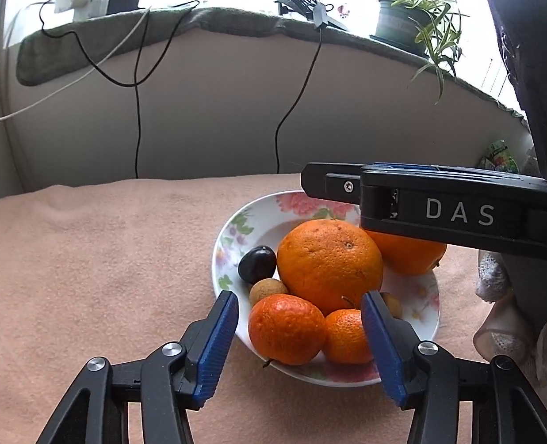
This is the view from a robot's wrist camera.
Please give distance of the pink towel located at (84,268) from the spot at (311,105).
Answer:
roughly 15.6 inches
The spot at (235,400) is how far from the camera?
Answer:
Somewhere near 5.4 inches.
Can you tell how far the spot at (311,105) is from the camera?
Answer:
Around 16.5 inches.
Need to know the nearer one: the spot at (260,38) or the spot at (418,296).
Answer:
The spot at (418,296).
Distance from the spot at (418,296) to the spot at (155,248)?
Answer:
They're about 8.7 inches apart.
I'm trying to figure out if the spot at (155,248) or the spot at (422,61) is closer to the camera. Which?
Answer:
The spot at (155,248), it seems.
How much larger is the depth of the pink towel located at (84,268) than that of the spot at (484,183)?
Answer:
The pink towel located at (84,268) is 5.1 inches farther back.
